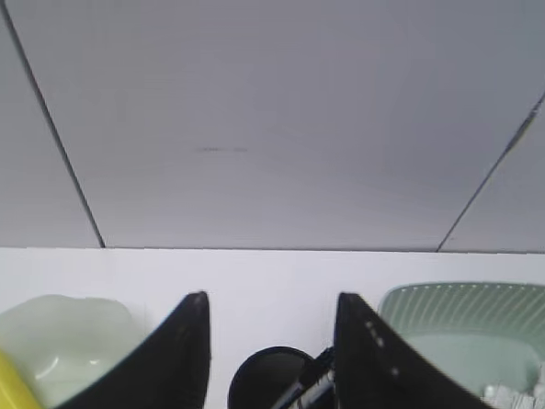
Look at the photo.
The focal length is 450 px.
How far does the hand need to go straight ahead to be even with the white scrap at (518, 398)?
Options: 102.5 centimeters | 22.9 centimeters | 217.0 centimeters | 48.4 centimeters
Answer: 22.9 centimeters
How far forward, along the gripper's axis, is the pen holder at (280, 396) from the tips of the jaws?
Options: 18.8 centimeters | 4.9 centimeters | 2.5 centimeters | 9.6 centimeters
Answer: 18.8 centimeters
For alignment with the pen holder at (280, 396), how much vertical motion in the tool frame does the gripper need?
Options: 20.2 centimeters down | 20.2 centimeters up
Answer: 20.2 centimeters down
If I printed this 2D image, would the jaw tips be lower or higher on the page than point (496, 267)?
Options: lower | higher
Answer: lower
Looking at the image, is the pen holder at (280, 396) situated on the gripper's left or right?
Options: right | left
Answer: right
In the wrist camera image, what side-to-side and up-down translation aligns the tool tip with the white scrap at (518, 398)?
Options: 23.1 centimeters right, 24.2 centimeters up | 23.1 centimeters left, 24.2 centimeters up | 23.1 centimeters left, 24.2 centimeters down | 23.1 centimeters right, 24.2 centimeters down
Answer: 23.1 centimeters right, 24.2 centimeters down
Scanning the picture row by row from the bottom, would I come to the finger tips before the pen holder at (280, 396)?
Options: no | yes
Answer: no
